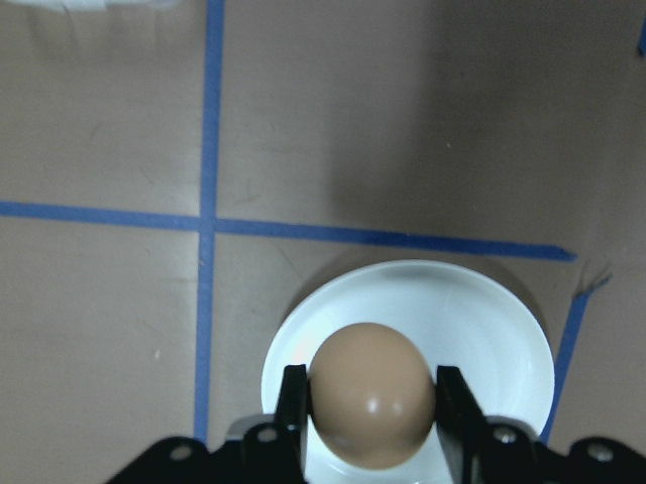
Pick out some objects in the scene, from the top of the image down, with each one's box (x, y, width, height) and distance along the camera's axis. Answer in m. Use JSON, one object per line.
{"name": "blue tape", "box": [194, 0, 30, 444], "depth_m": 0.277}
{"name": "blue tape", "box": [0, 201, 200, 30], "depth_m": 0.286}
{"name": "blue tape", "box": [216, 219, 360, 42], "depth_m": 0.286}
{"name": "white plate", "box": [261, 260, 293, 224], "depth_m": 0.290}
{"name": "blue tape", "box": [540, 276, 70, 168], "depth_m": 0.303}

